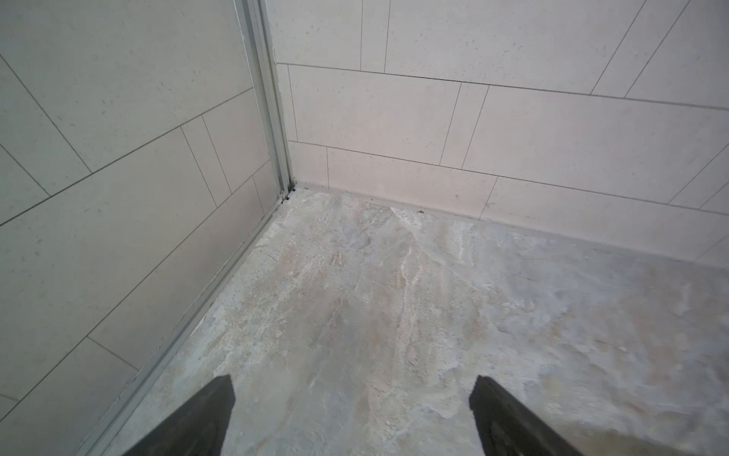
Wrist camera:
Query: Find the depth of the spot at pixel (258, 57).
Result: 38.3 cm.
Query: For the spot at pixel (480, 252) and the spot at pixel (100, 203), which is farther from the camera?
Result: The spot at pixel (480, 252).
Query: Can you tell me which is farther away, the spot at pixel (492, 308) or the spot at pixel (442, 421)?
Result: The spot at pixel (492, 308).
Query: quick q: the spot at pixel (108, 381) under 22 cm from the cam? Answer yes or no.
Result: No.
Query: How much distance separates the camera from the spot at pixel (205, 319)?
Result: 31.3 cm.
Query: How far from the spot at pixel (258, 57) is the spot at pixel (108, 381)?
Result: 43.0 cm.
